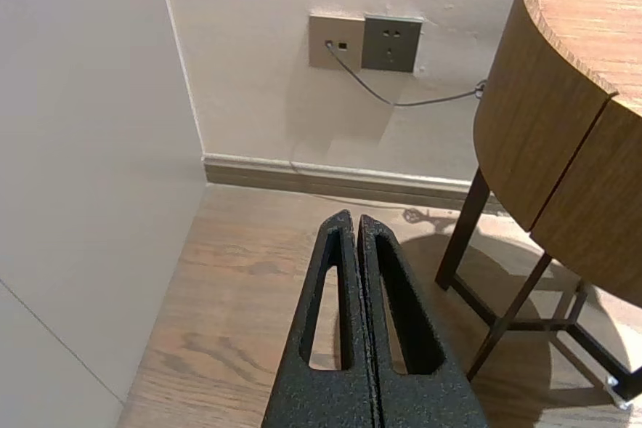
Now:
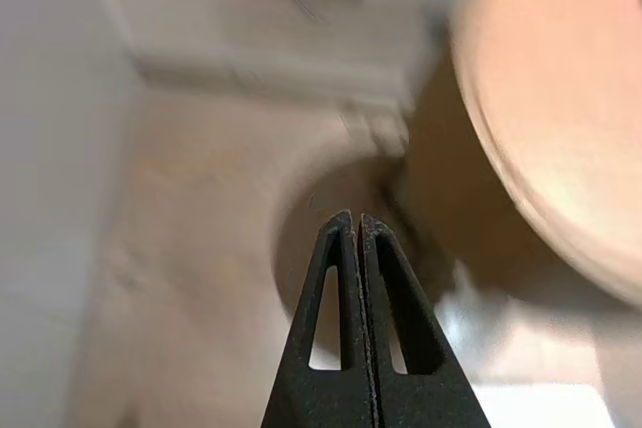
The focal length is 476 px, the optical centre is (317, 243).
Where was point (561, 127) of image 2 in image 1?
out of view
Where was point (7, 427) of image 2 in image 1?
out of view
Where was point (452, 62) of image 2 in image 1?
[527, 6]
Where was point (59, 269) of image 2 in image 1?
[114, 310]
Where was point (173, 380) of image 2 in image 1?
out of view
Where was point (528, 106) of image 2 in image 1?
[616, 35]
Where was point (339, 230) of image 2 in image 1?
on the gripper
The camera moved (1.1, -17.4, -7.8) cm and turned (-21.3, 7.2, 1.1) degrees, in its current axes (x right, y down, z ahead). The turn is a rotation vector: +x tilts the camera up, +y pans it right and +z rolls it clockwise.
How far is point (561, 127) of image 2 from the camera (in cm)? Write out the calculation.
Same point in image 1: out of view, so can't triangulate
Depth by eye ≈ 37.3 cm
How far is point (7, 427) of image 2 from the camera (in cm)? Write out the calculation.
Same point in image 1: out of view, so can't triangulate
Depth by eye ≈ 57.7 cm
